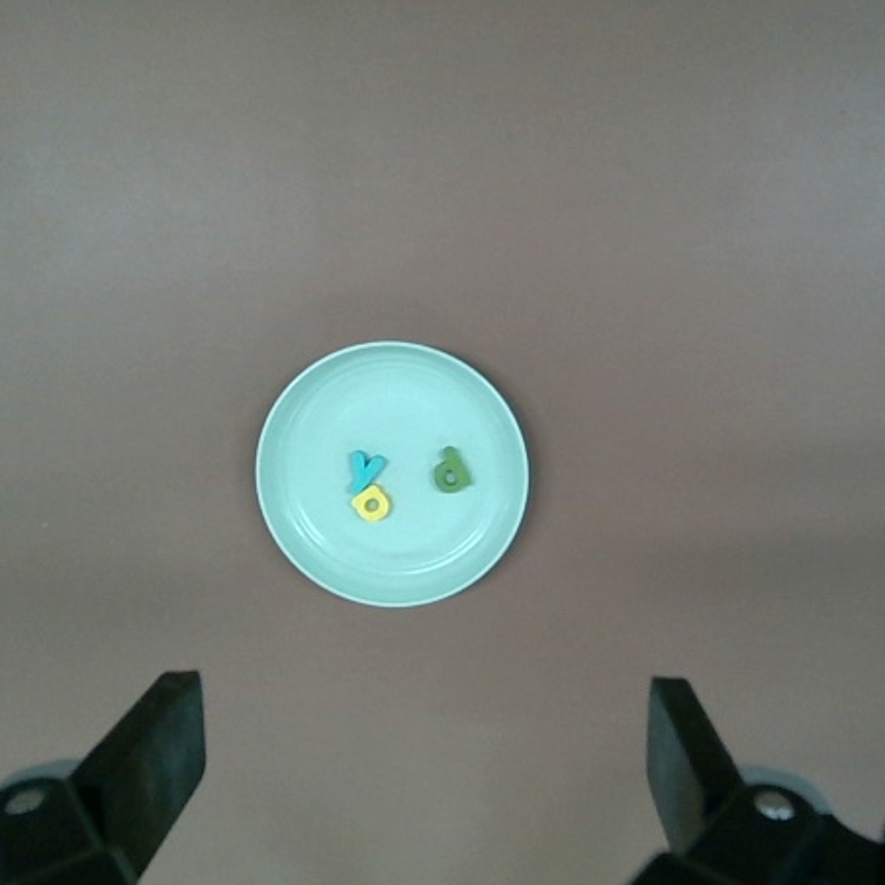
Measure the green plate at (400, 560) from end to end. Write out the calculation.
True size ≈ 20.0 cm
Endpoints: (255, 473), (529, 473)
Size in pixels = 529 - 255 = 274 px
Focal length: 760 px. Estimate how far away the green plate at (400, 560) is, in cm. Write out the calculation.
Distance = focal length × true size / size in pixels = 760 × 20.0 / 274 = 55.5 cm
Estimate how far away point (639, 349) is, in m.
0.556
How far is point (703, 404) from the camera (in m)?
0.562
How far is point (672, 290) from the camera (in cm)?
54.9
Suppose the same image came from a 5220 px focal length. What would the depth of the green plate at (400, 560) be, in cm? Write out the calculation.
Distance = focal length × true size / size in pixels = 5220 × 20.0 / 274 = 381.0 cm
